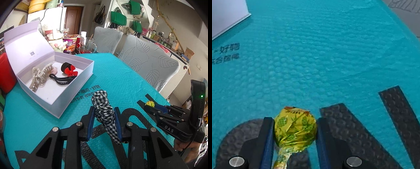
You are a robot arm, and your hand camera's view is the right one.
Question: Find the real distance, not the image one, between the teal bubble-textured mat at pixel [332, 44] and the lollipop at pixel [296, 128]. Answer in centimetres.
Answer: 15.5 centimetres

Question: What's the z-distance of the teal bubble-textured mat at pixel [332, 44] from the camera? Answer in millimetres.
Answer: 240 millimetres

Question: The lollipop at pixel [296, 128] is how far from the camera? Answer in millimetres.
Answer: 107 millimetres

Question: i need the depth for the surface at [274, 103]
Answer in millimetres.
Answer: 190 millimetres

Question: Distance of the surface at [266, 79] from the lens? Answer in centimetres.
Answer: 20.9 centimetres

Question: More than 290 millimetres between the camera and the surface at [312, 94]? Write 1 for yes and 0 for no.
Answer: 0

